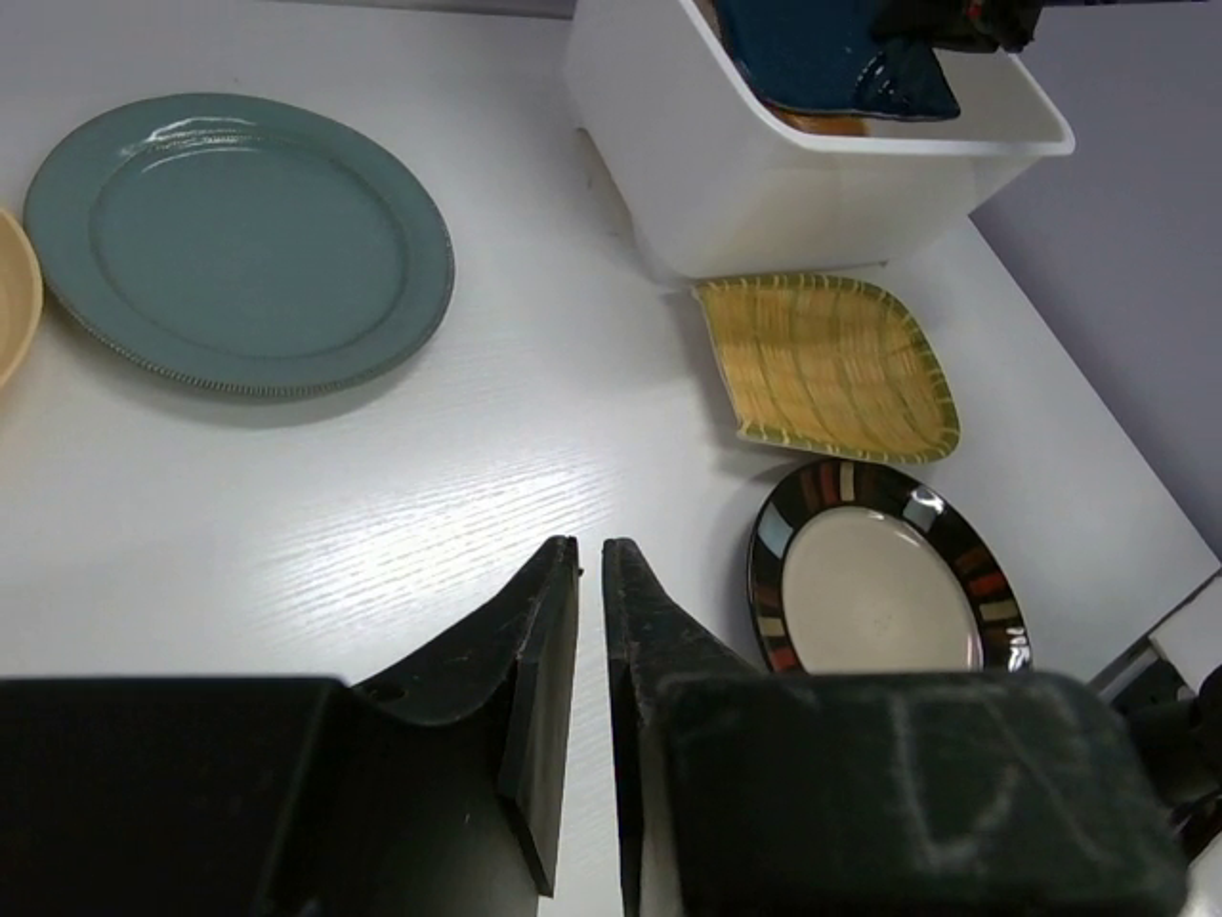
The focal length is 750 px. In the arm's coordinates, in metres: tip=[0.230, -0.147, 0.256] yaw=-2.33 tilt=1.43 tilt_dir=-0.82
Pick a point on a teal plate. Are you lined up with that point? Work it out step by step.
Teal plate: pixel (235, 239)
Going straight down, the gripper lands at: (404, 754)
Gap right in the image ≈ -0.135 m
Gap up in the image ≈ 0.267 m
Image right, in the arm's axes = (cos(yaw), sin(yaw)) = (cos(-2.33), sin(-2.33)) = (-0.688, -0.725)
Image up, in the arm's axes = (-sin(yaw), cos(yaw)) = (0.725, -0.688)
Move = gap right × image right + gap up × image up = -0.135 × (-0.688, -0.725) + 0.267 × (0.725, -0.688) = (0.286, -0.086) m
Target = tip + move = (0.230, -0.147) + (0.286, -0.086) = (0.516, -0.233) m
Length of the move = √(0.286² + (-0.086)²) = 0.299 m
Lined up (within 0.02 m)? 0.299 ≥ 0.02, so no
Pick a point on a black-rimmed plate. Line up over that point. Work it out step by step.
Black-rimmed plate: pixel (871, 577)
Going straight down, the gripper lands at: (404, 754)
Gap right in the image ≈ 0.287 m
Gap up in the image ≈ 0.128 m
Image right, in the arm's axes = (cos(yaw), sin(yaw)) = (cos(-2.33), sin(-2.33)) = (-0.688, -0.725)
Image up, in the arm's axes = (-sin(yaw), cos(yaw)) = (0.725, -0.688)
Move = gap right × image right + gap up × image up = 0.287 × (-0.688, -0.725) + 0.128 × (0.725, -0.688) = (-0.105, -0.296) m
Target = tip + move = (0.230, -0.147) + (-0.105, -0.296) = (0.125, -0.443) m
Length of the move = √((-0.105)² + (-0.296)²) = 0.314 m
Lined up before moving (within 0.02 m)? 0.314 ≥ 0.02, so no
